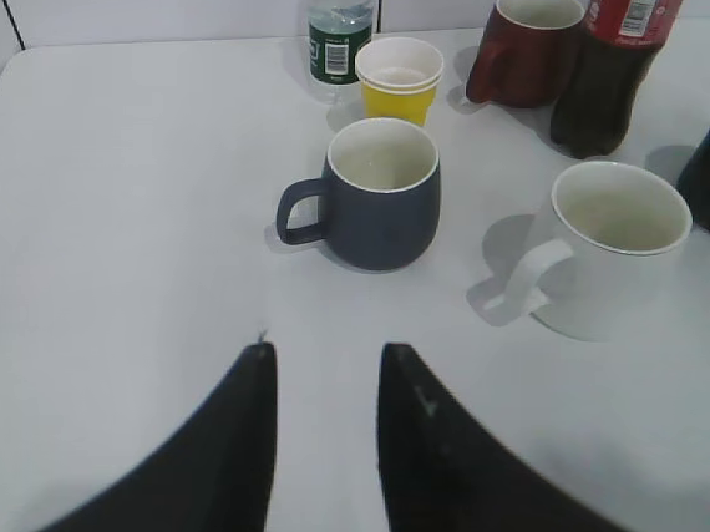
i need the depth for the cup seen at (365,226)
Reply in plain English.
That's 41.1 centimetres.
Is the arm lined up on the cup seen at (365,226), give or take 5 centimetres?
nope
